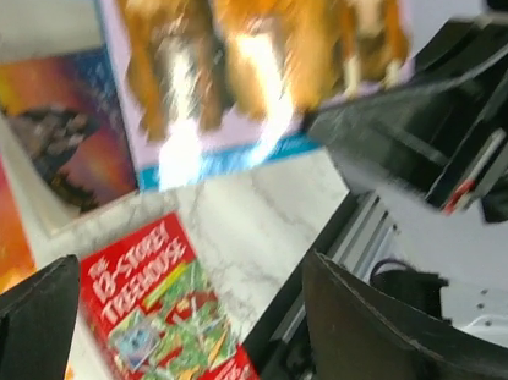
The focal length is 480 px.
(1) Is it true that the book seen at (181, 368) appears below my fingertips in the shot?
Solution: yes
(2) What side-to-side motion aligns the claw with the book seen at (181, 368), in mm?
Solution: 10 mm left
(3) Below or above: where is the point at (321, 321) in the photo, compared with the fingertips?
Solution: below
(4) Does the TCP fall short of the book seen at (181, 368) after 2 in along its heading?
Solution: yes
